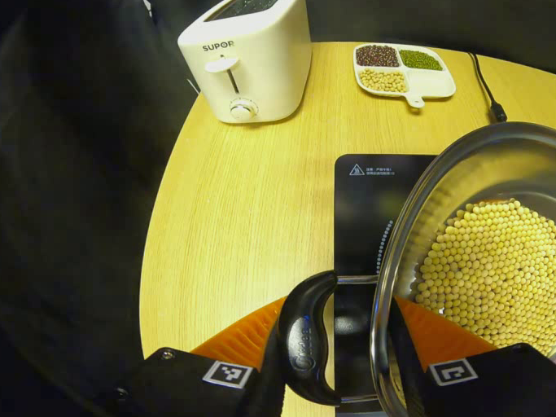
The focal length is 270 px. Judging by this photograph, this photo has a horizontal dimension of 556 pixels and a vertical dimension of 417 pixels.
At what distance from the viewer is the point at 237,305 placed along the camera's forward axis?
248 mm

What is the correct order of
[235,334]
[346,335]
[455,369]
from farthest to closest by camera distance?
[346,335] → [235,334] → [455,369]

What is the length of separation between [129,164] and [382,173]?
0.462 meters

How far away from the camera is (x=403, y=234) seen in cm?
11.5

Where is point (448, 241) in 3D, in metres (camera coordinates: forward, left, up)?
(0.151, -0.116, -0.029)

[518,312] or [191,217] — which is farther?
[191,217]

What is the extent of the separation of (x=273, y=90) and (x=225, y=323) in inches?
11.51

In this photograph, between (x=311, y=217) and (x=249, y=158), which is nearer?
(x=311, y=217)

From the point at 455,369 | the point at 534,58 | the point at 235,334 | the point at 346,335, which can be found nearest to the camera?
the point at 455,369

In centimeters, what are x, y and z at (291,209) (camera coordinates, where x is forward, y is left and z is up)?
(27.6, -1.4, -0.2)

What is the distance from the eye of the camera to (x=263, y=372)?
78mm

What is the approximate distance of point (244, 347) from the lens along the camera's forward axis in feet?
0.315

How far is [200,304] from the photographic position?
257 mm

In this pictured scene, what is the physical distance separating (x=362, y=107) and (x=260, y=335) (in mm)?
325

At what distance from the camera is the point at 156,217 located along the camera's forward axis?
1.030 feet

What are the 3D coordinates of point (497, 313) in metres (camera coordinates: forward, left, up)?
(0.131, -0.159, -0.099)

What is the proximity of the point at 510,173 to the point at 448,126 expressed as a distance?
177mm

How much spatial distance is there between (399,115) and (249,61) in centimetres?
20.8

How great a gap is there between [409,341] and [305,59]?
38.7 centimetres

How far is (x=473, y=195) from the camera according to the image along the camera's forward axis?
0.491 ft

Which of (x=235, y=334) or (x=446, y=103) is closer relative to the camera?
(x=235, y=334)

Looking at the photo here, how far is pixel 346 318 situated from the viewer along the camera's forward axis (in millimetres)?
188

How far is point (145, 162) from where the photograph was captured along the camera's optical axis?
1.610ft
